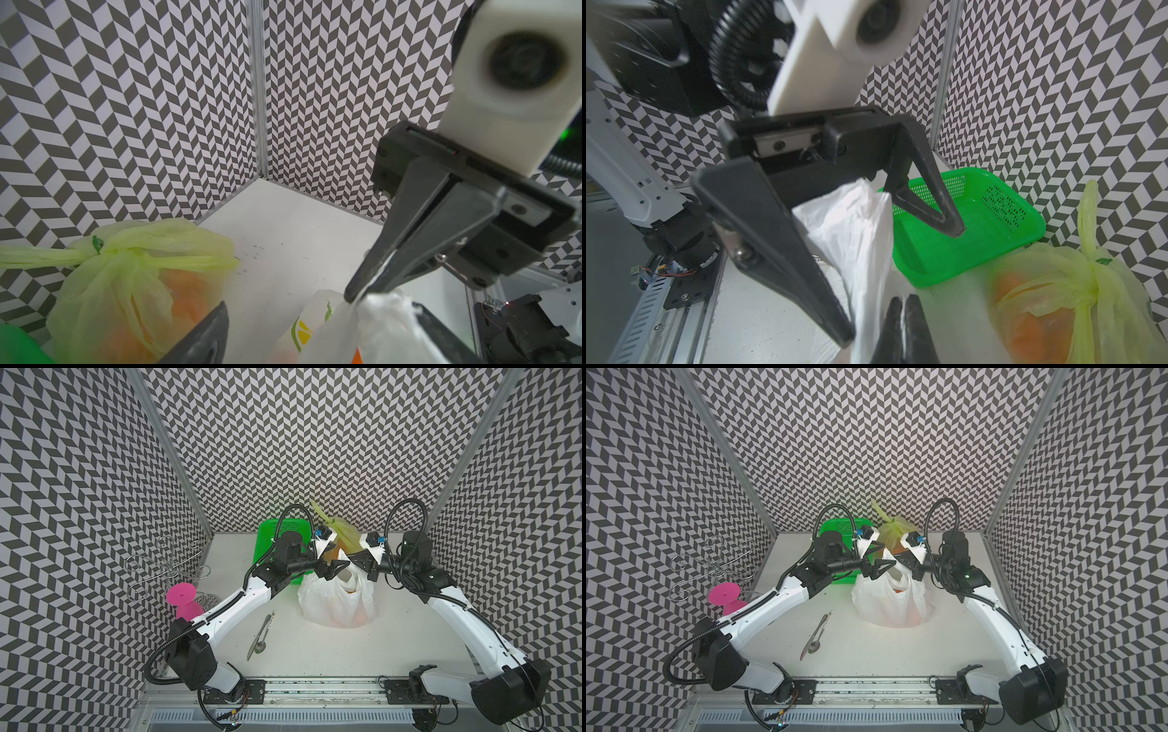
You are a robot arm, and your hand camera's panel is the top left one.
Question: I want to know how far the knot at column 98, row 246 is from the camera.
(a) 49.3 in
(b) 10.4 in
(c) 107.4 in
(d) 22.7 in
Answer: b

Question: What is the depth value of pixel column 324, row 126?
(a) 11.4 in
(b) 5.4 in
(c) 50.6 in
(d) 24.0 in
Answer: d

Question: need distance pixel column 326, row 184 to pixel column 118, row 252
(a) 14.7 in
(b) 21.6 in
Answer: b

